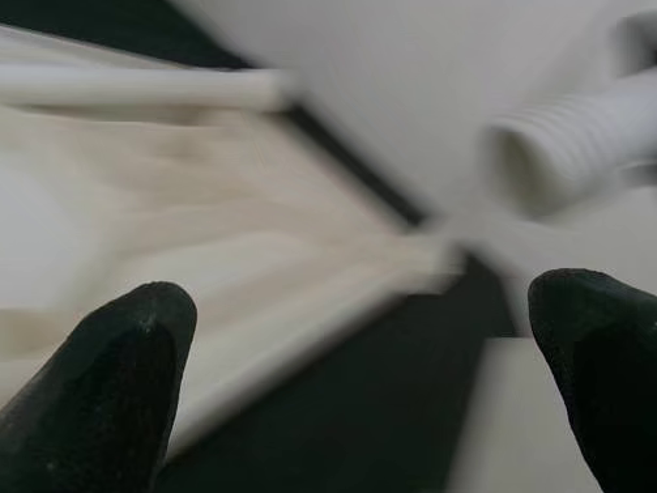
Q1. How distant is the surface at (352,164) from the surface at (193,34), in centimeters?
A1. 32.9 cm

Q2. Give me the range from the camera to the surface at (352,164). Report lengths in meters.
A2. 0.839 m

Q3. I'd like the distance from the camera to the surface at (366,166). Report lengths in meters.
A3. 0.858 m

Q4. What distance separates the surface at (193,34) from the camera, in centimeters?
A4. 84.6 cm

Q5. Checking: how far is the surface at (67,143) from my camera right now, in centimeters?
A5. 41.0 cm

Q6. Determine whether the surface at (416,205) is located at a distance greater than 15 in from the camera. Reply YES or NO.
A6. YES

